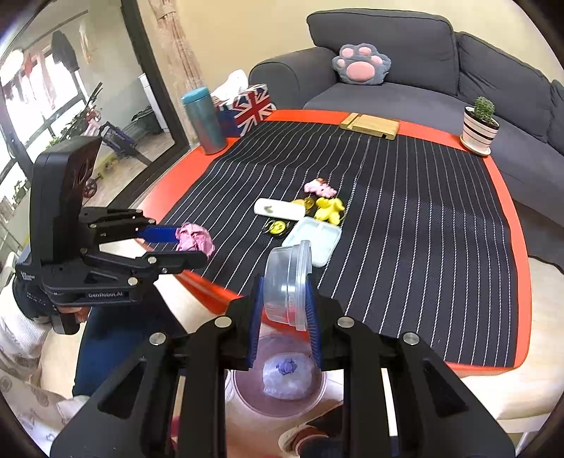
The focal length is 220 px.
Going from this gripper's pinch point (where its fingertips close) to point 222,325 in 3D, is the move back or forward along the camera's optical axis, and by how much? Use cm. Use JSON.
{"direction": "back", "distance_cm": 5.3}

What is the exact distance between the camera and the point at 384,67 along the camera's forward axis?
708mm

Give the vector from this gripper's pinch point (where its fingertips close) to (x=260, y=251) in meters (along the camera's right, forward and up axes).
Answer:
(-0.027, 0.144, 0.008)

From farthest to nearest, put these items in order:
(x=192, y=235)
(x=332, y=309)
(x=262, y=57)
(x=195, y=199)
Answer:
1. (x=262, y=57)
2. (x=195, y=199)
3. (x=192, y=235)
4. (x=332, y=309)

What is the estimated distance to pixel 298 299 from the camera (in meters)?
0.118

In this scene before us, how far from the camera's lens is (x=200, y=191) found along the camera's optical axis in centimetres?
38.4

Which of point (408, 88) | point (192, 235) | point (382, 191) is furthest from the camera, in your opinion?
point (408, 88)

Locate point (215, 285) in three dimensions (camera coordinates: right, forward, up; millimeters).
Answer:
(-80, 252, -70)

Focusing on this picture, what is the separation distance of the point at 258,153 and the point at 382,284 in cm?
34.5

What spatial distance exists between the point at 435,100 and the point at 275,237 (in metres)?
0.933

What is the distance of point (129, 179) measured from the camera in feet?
5.225

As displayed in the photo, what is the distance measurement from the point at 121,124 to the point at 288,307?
314.1 centimetres

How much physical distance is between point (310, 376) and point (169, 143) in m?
2.216

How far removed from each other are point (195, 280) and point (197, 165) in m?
0.301

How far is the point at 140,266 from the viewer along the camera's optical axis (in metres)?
0.130

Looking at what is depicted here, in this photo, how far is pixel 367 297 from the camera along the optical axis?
0.209 metres

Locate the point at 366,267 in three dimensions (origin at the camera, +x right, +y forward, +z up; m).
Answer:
(0.097, 0.231, -0.044)

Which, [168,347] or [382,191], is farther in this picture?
[382,191]

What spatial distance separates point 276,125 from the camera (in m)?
0.513

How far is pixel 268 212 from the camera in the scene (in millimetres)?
302

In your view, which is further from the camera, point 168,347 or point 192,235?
point 192,235

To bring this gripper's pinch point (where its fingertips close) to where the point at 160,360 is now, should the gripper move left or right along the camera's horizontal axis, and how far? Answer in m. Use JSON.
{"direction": "left", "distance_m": 0.042}

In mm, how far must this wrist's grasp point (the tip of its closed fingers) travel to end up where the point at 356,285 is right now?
124

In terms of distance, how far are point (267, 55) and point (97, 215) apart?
132.2 centimetres

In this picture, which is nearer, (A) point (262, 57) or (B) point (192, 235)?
(B) point (192, 235)

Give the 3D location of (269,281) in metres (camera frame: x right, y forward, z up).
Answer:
(-0.007, 0.122, -0.031)

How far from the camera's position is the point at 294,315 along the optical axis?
0.405 ft
